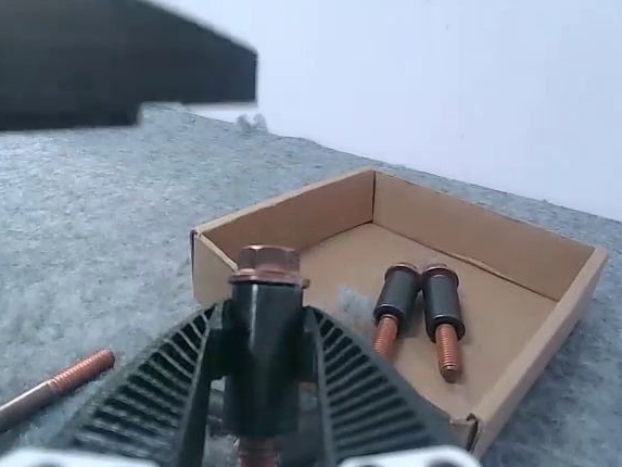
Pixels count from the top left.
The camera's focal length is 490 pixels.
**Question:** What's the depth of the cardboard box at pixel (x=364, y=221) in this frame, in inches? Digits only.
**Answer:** 13.0

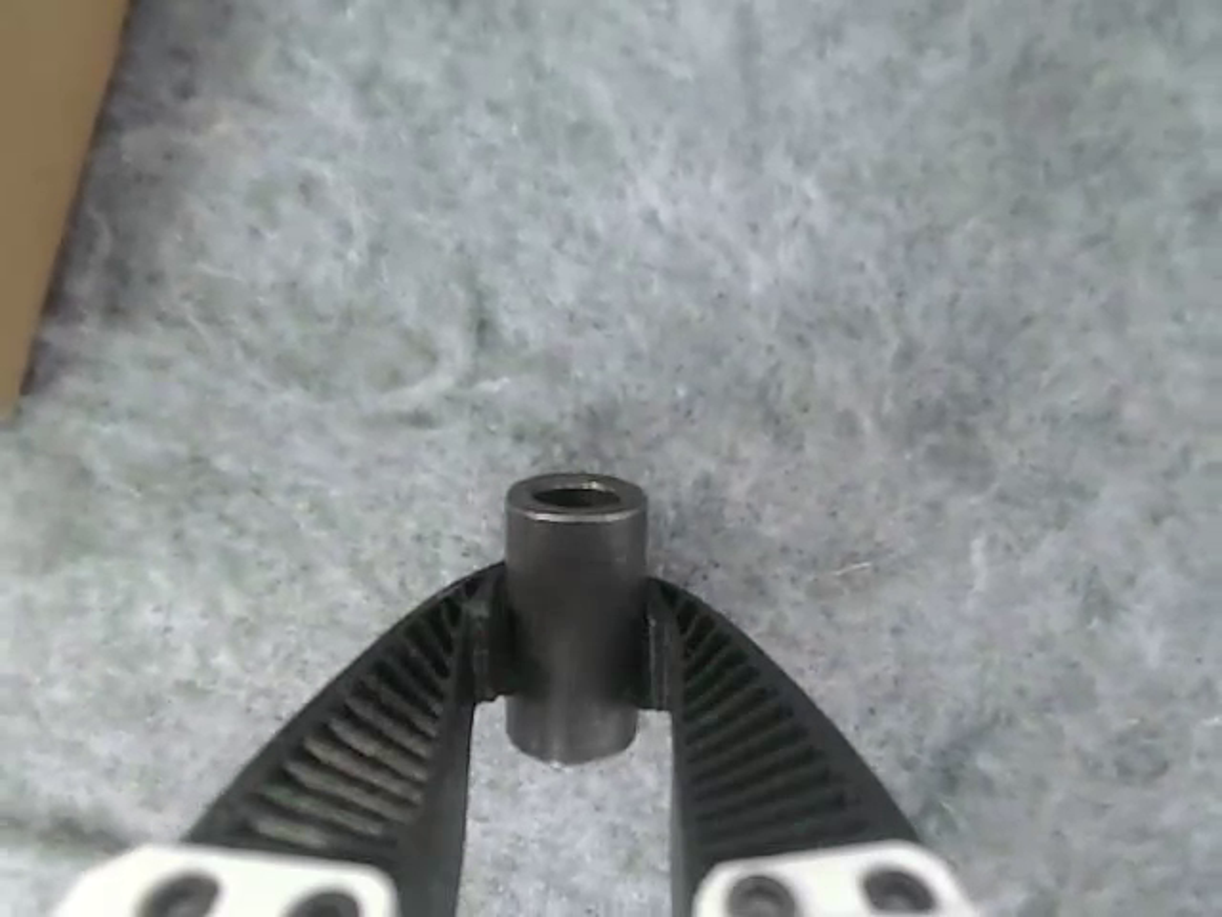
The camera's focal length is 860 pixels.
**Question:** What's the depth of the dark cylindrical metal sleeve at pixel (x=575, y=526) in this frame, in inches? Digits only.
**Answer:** 4.3

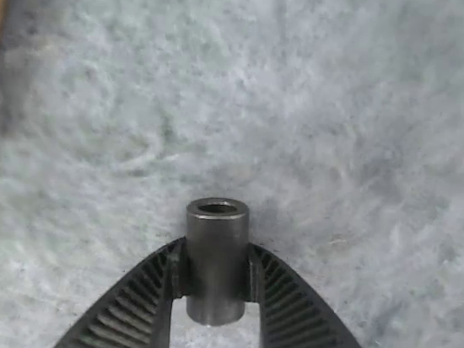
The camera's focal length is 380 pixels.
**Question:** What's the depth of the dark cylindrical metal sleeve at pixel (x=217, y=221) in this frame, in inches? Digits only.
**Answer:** 4.3

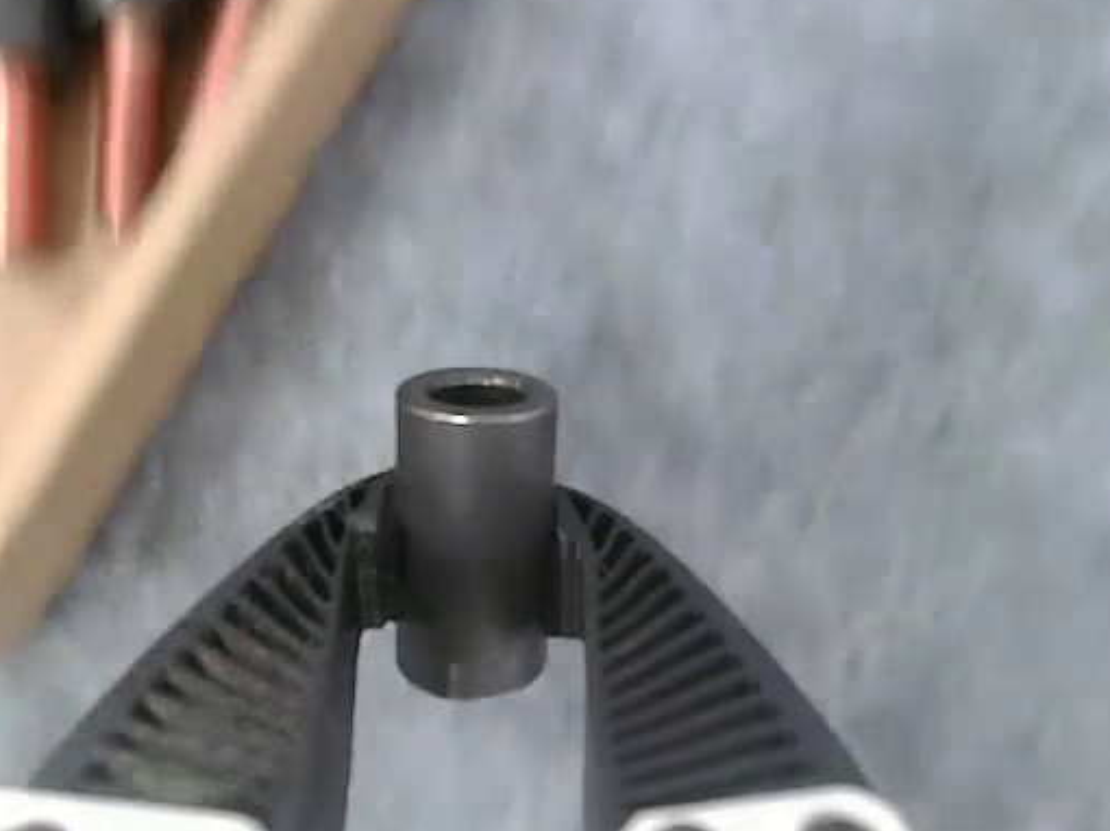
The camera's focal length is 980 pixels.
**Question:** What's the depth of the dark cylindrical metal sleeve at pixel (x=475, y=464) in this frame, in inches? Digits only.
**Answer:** 4.3

